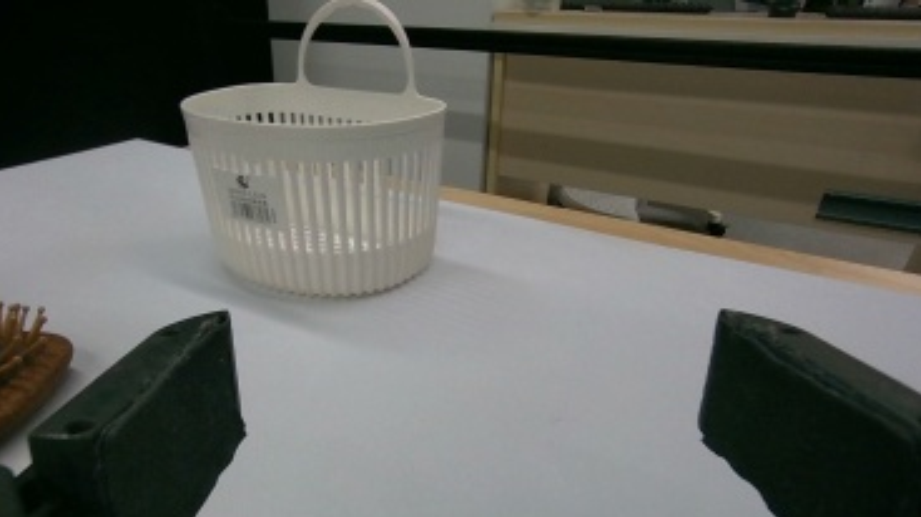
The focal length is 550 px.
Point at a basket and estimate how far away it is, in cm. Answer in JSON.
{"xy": [319, 156], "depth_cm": 27.3}
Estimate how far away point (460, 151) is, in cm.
154.9
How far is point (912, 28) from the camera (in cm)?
99.2
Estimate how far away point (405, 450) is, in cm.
21.5
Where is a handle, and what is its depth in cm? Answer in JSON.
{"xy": [312, 26], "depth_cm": 35.4}
